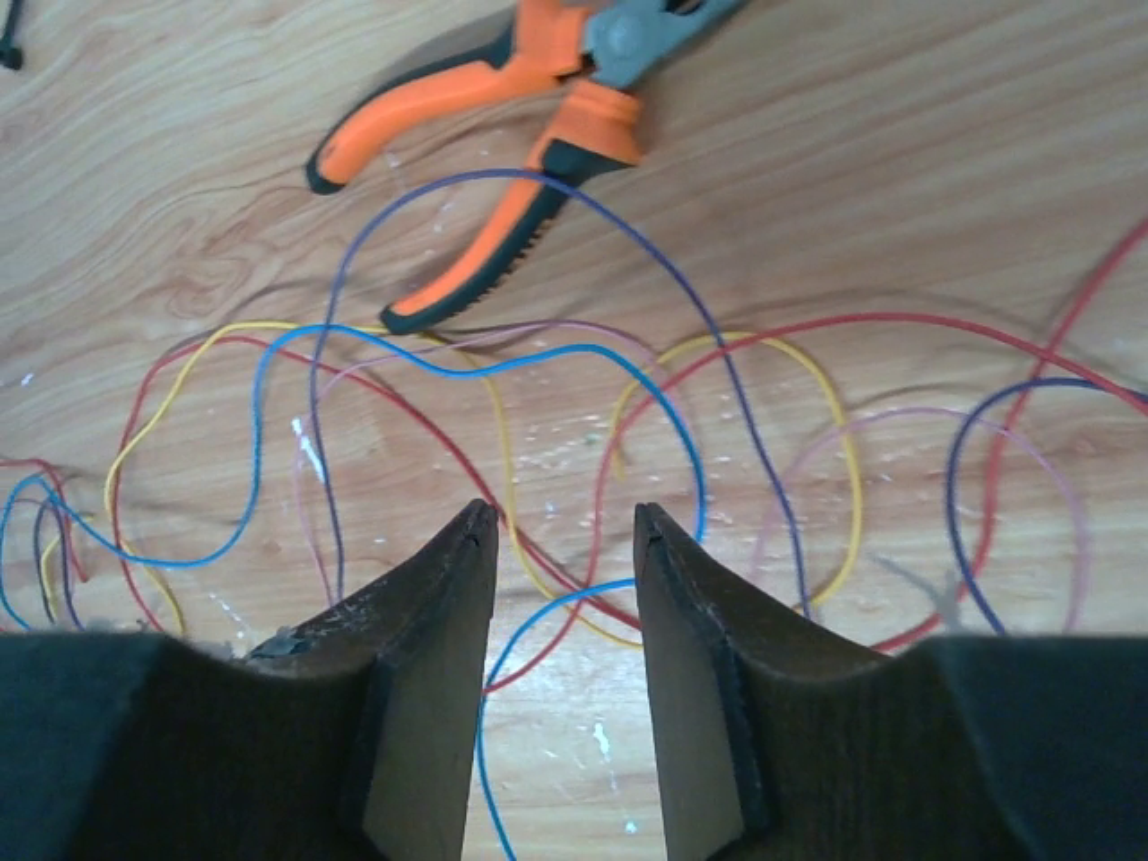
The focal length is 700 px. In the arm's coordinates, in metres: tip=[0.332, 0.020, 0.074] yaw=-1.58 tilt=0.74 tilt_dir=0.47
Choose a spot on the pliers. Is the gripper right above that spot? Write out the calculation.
Pliers: at (556, 43)
Spot straight below the gripper: (628, 449)
Offset right in the picture: about -0.012 m
Offset up in the picture: about 0.104 m
Picture right, in the arm's axes = (cos(yaw), sin(yaw)) = (cos(-1.58), sin(-1.58)) = (-0.009, -1.000)
Picture up, in the arm's axes = (-sin(yaw), cos(yaw)) = (1.000, -0.009)
Move = offset right * picture right + offset up * picture up = -0.012 * (-0.009, -1.000) + 0.104 * (1.000, -0.009) = (0.104, 0.011) m
New position = tip + move = (0.332, 0.020) + (0.104, 0.011) = (0.436, 0.031) m
Length of the move = sqrt(0.104^2 + 0.011^2) = 0.105 m
Lined up (within 0.02 m)? 0.105 >= 0.02, so no
